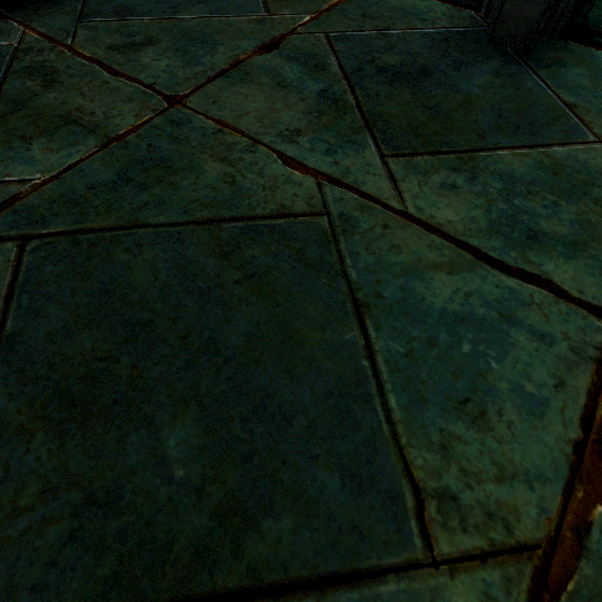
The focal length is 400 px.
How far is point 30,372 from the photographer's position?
2447mm

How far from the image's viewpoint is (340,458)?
7.41 ft

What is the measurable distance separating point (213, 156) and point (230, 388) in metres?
2.17

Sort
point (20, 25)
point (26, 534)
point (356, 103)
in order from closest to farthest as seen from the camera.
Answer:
1. point (26, 534)
2. point (356, 103)
3. point (20, 25)

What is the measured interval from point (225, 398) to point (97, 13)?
5.45 m

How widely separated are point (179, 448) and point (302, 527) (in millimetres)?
774

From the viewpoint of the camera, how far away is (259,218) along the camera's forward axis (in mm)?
3152

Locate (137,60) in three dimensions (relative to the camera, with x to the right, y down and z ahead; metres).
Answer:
(-1.86, -2.74, 4.33)

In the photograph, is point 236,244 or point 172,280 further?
point 236,244

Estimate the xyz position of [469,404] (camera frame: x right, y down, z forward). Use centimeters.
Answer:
(101, 61, 243)

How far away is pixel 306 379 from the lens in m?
2.48

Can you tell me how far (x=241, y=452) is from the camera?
2258 millimetres

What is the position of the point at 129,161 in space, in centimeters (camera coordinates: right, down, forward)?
(-152, -125, 345)

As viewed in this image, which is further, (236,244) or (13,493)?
(236,244)

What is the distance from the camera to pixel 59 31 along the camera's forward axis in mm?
4621

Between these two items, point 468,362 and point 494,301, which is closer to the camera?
point 468,362

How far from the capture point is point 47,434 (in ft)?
7.44

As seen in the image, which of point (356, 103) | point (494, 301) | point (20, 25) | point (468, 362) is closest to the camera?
point (468, 362)

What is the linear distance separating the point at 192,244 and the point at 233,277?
1.50ft

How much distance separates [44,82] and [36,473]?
3.97 m

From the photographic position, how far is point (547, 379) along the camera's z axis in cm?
254

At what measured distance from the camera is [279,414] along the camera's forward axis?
2367 millimetres

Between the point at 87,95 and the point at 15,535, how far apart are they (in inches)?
153
